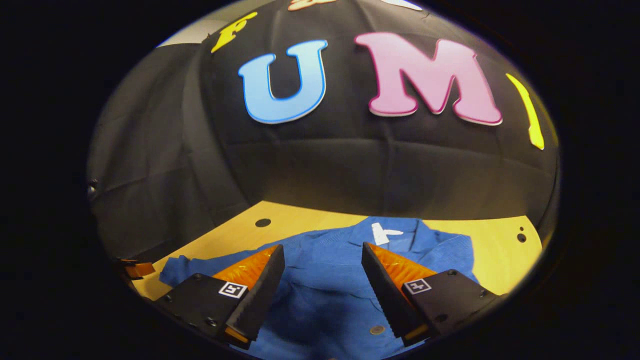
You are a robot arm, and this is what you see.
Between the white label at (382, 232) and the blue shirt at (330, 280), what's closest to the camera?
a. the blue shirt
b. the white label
a
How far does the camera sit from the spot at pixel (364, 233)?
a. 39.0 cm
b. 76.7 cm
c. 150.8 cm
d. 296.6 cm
a
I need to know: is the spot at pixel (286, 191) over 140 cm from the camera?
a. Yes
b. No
b
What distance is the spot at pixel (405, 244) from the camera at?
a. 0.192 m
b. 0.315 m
b
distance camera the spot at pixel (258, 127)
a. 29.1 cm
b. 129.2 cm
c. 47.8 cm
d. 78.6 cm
c
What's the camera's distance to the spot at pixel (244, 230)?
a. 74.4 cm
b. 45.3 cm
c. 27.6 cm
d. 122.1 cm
b
